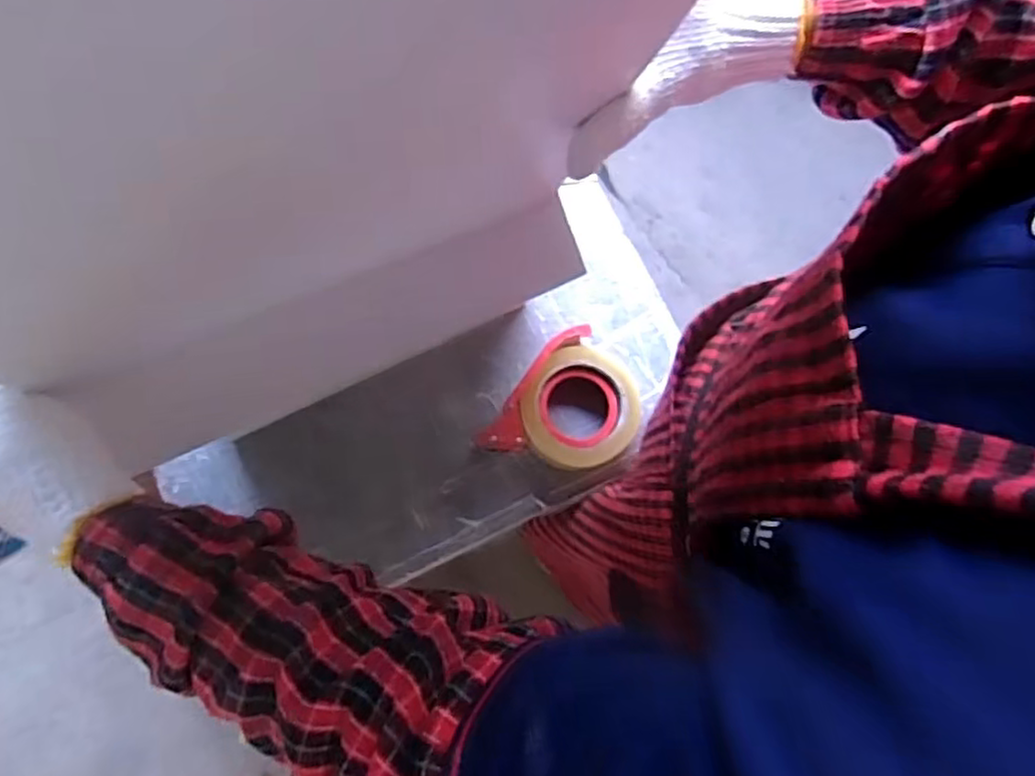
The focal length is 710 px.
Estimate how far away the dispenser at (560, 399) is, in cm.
64.4
